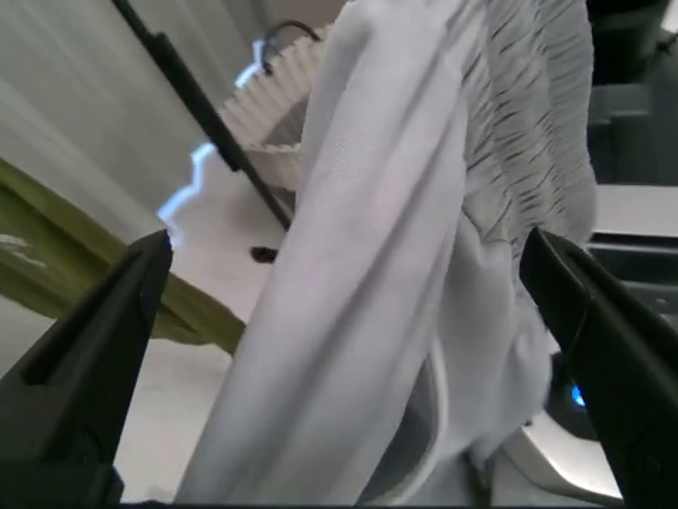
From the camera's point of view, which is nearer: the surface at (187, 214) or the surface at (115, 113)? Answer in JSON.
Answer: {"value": "surface at (115, 113)"}
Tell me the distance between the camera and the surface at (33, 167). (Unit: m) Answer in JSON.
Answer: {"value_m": 1.10}
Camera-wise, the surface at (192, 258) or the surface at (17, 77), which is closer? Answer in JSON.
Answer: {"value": "surface at (17, 77)"}
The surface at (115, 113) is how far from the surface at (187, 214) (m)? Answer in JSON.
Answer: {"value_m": 0.41}
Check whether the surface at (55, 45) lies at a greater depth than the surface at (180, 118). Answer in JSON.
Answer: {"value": false}
